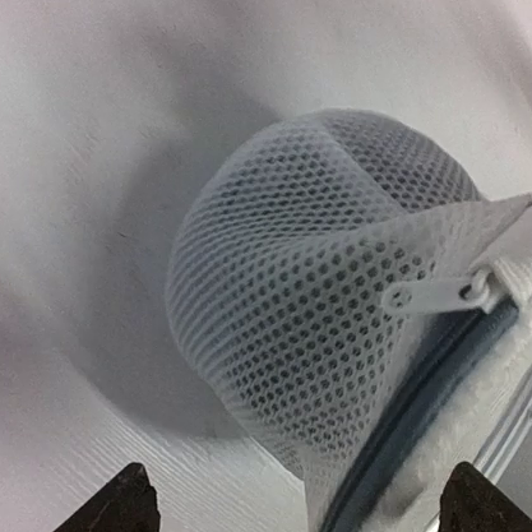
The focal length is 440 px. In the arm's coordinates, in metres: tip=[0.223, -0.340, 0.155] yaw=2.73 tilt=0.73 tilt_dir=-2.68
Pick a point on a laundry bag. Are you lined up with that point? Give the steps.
Laundry bag: at (364, 308)
Spot straight below the gripper: (300, 491)
Offset right in the picture ≈ 0.022 m
Offset up in the picture ≈ 0.044 m
Picture right, in the arm's axes = (cos(yaw), sin(yaw)) = (cos(2.73), sin(2.73)) = (-0.916, 0.400)
Picture up, in the arm's axes = (-sin(yaw), cos(yaw)) = (-0.400, -0.916)
Move = offset right × picture right + offset up × picture up = 0.022 × (-0.916, 0.400) + 0.044 × (-0.400, -0.916) = (-0.038, -0.032) m
New position = tip + move = (0.223, -0.340) + (-0.038, -0.032) = (0.185, -0.372) m
Length of the move = √((-0.038)² + (-0.032)²) = 0.050 m
Lined up (within 0.02 m)? 0.050 ≥ 0.02, so no
